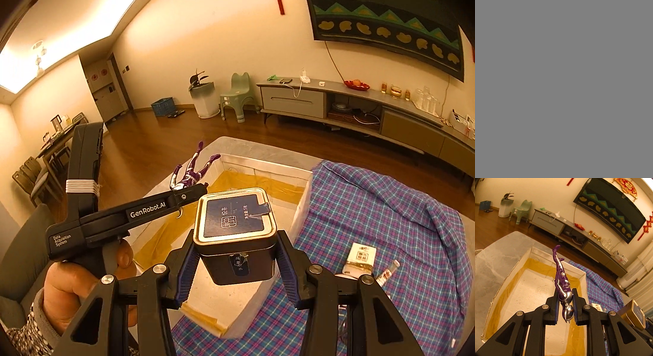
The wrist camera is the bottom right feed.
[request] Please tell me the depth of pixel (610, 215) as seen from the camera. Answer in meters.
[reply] 1.187 m
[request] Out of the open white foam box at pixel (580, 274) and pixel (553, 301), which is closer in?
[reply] pixel (553, 301)
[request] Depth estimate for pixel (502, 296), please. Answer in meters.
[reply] 0.161 m
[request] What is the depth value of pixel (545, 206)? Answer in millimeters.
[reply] 1401 mm
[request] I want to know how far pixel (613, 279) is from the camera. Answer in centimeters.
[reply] 181.7 cm
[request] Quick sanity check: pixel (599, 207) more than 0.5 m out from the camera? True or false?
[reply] true
